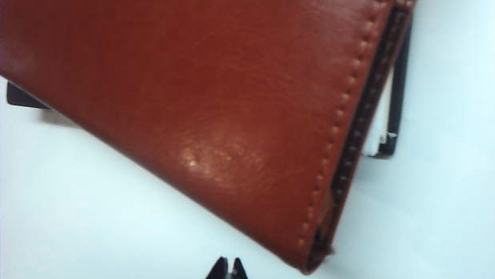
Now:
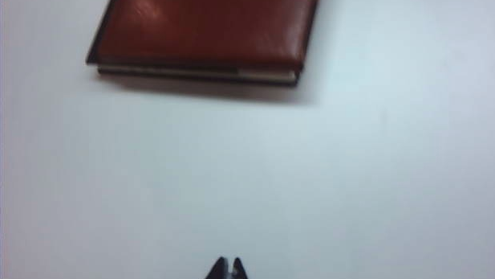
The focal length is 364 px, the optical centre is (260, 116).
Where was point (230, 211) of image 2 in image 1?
out of view
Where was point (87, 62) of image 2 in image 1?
[10, 103]
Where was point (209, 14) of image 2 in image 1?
[133, 5]
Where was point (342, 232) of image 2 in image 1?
out of view
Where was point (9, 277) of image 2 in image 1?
out of view
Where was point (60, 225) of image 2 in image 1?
out of view
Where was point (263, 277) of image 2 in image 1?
out of view
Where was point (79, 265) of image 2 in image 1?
out of view
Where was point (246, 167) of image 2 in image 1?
out of view
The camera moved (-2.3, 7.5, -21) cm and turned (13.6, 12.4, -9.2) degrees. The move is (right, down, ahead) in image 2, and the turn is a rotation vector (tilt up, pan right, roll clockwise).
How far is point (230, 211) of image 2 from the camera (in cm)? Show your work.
Match in image 1: out of view, so can't triangulate
Depth ≈ 31.4 cm
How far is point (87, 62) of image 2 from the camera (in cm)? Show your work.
Match in image 1: (10, 103)
Lens distortion: small
With the camera's turn undone = (10, 103) rotated by (-13.6, -12.4, 9.2) degrees = (-132, 140)
Parallax in x = -132 − 87 = -219 px
Pixels from centre = -132 − 260 = -392 px
Depth = (focal length × move right − pixels from centre × move ahead) ÷ parallax = (364 × (-2.3) − (-392) × (-21)) ÷ (-219) = (-837.2 − 8232) ÷ (-219) = -9069.2 ÷ (-219) = 41.4 cm
